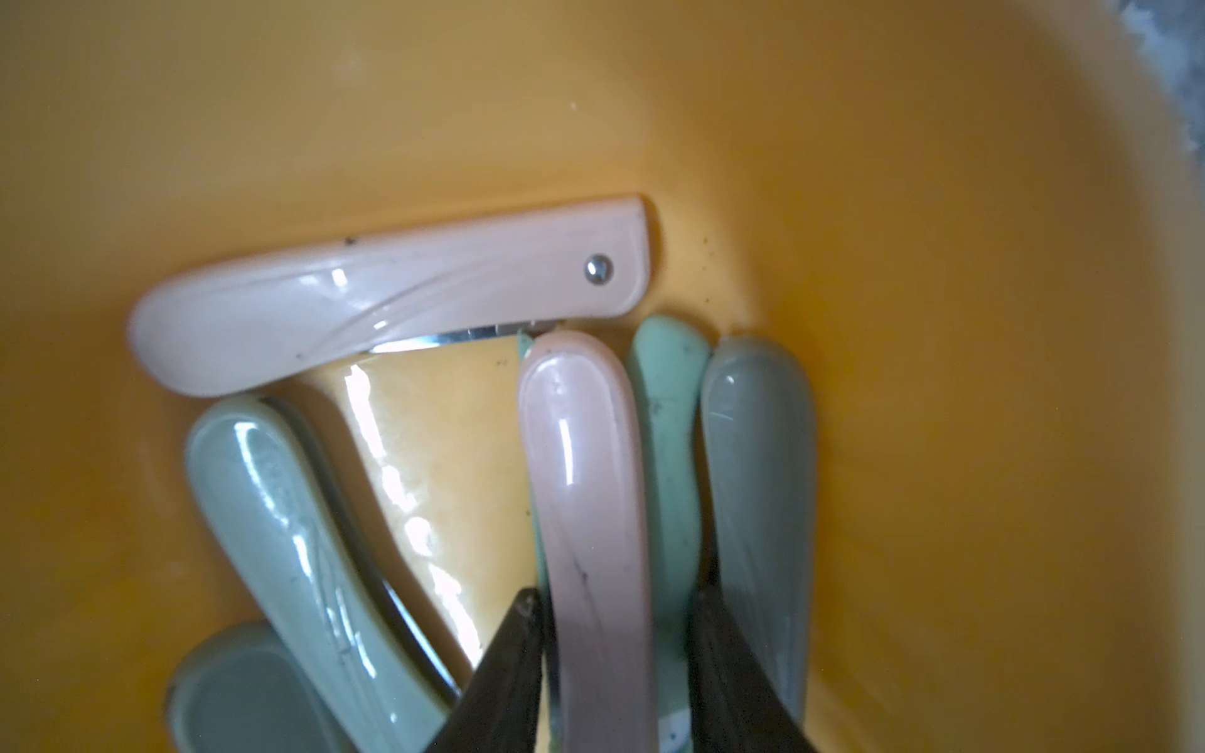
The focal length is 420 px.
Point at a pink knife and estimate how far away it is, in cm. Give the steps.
Pixel: (579, 427)
Edge pixels: (544, 550), (646, 536)
Size in pixels = sqrt((646 - 544)^2 + (550 - 536)^2) = 103 px
Real size ≈ 2.0 cm
Depth = focal length * real size / size in pixels = 420 * 2.0 / 103 = 8.2 cm
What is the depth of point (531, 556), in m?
0.09
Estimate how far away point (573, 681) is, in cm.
8.4
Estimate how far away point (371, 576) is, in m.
0.09
